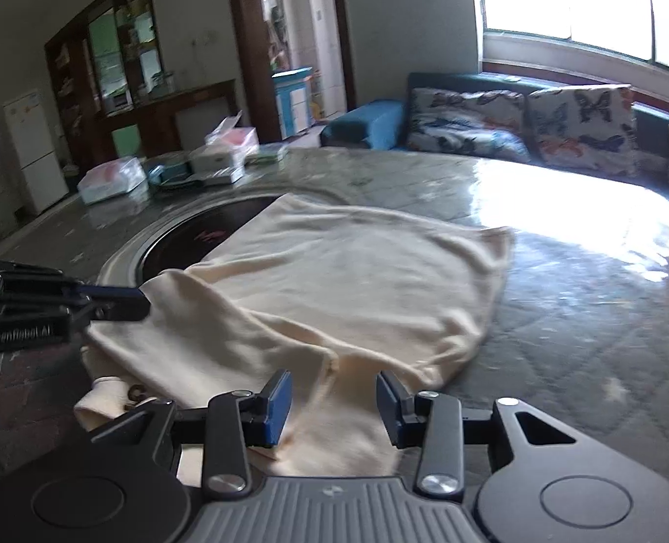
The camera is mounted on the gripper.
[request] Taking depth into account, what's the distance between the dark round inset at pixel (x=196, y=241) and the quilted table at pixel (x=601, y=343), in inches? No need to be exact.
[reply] 17 inches
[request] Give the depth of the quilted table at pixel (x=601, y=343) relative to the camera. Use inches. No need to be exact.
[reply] 9 inches
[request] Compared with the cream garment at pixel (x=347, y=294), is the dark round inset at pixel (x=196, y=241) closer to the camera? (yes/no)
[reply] no
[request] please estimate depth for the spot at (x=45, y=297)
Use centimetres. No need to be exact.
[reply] 17 centimetres
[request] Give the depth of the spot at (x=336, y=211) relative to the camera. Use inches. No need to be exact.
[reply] 17 inches
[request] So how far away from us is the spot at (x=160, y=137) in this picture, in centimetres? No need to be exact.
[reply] 233 centimetres
